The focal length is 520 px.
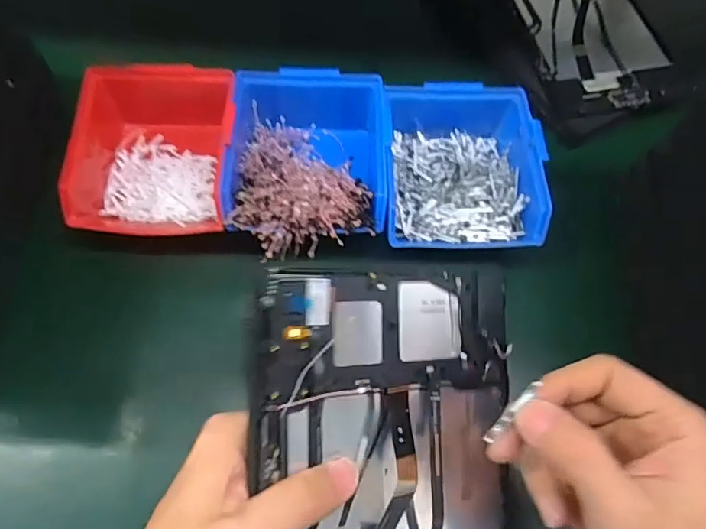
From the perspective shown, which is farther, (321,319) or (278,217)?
(278,217)

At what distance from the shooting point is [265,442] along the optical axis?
9.24 inches

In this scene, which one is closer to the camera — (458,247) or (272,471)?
(272,471)

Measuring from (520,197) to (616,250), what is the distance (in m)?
0.094

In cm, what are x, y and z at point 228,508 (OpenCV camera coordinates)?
(-5.5, 10.8, 23.0)

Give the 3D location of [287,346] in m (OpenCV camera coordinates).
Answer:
(-0.030, 0.038, 0.240)

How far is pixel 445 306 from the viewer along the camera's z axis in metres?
0.284

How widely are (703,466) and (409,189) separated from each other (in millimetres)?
282

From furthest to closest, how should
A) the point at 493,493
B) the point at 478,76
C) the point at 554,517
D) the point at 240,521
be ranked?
the point at 478,76 > the point at 493,493 > the point at 554,517 > the point at 240,521

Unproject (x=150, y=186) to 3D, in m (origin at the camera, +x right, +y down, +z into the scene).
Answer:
(-0.170, -0.065, 0.436)

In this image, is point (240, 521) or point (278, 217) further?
point (278, 217)

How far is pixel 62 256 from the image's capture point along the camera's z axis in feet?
1.392

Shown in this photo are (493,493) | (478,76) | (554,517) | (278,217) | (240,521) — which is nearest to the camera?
(240,521)

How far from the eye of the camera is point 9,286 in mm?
410

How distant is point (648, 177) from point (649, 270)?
0.081 meters

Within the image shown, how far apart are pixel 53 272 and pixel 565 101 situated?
19.13 inches

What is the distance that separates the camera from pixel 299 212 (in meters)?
0.395

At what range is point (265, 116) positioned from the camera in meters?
0.460

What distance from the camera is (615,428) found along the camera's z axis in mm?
249

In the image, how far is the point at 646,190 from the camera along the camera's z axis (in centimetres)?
43.1

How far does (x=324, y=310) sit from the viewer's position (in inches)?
9.80

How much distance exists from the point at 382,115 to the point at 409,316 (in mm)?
198

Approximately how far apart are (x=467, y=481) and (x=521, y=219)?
8.50 inches
